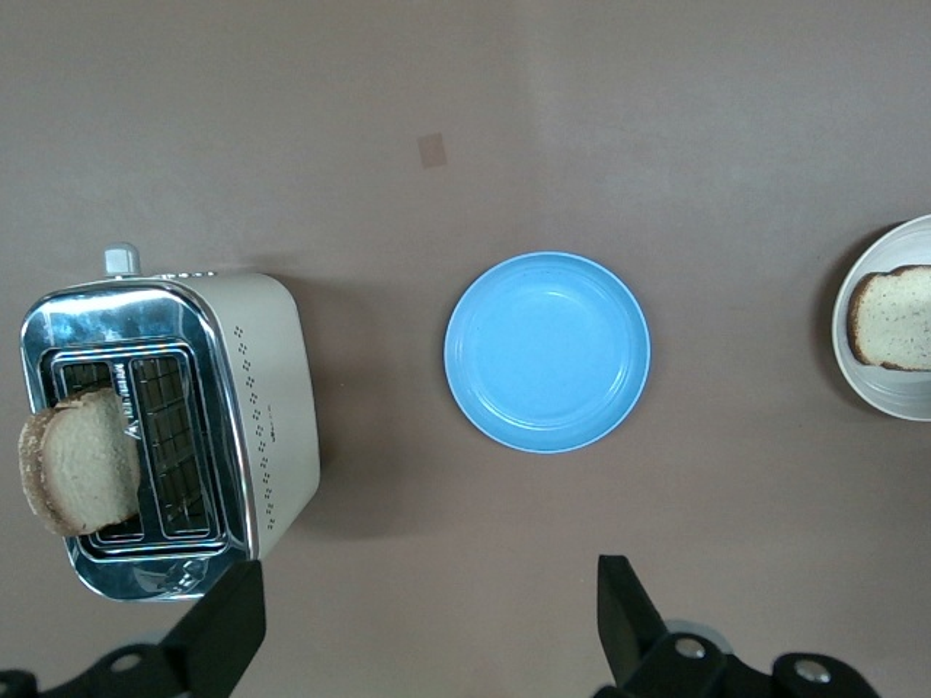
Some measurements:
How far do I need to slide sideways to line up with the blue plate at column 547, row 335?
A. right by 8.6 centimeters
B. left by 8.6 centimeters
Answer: A
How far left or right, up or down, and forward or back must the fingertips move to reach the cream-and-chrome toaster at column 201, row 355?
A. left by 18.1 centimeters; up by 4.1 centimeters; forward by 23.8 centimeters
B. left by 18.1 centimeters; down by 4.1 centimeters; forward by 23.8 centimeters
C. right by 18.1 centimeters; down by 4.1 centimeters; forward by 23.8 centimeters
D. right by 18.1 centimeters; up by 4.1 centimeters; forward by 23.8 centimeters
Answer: A
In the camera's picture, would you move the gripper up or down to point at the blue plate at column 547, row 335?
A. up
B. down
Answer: A
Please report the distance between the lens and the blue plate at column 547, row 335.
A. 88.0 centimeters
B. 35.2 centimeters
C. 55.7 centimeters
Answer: C
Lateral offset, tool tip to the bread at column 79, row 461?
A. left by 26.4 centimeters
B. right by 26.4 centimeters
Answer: A
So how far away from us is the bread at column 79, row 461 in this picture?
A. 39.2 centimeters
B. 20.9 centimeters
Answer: A
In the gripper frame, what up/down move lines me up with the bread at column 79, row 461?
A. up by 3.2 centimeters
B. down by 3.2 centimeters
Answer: B
